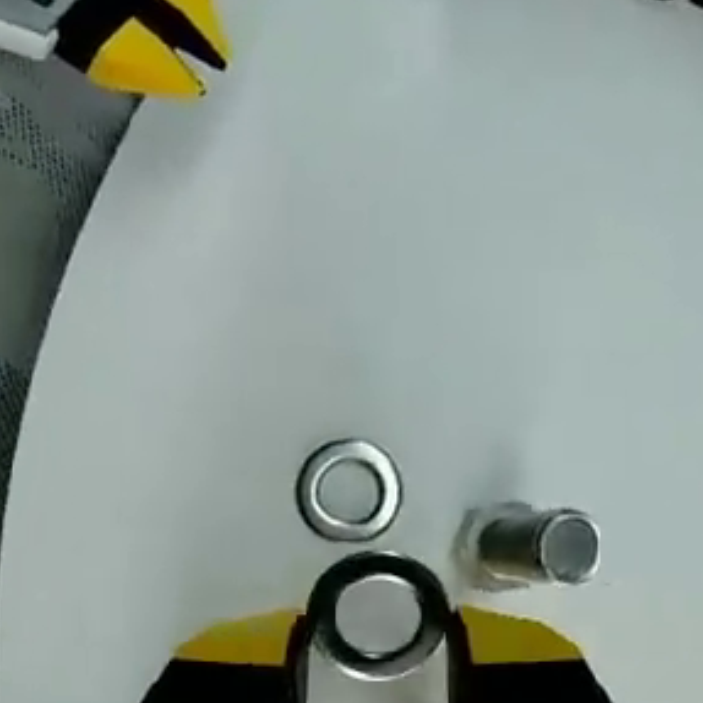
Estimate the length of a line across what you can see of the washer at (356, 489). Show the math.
Actual size ~ 3.6 cm
Edge pixels: (297, 489), (400, 489)
Size in pixels = 400 - 297 = 103 px
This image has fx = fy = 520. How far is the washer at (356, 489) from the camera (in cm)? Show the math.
Distance from the camera = focal length * actual size / size in pixels = 520 * 3.6 / 103 = 18.2 cm
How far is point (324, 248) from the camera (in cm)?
20.5
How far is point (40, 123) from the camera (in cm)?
19.9
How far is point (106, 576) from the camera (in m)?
0.166
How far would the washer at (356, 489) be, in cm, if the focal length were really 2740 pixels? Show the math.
Distance from the camera = focal length * actual size / size in pixels = 2740 * 3.6 / 103 = 95.8 cm
